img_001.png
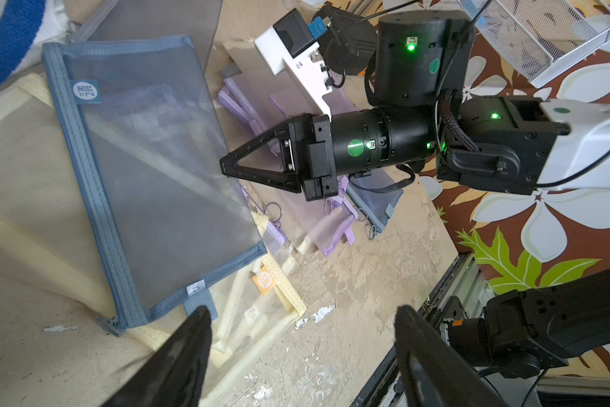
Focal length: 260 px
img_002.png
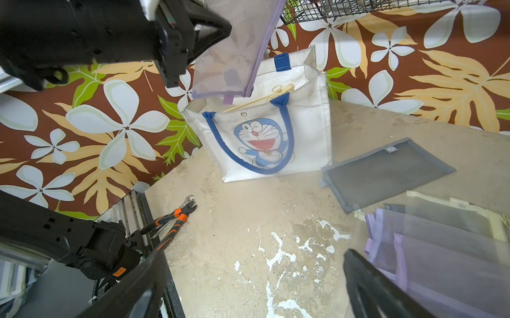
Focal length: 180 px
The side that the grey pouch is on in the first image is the left.
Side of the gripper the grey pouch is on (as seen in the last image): right
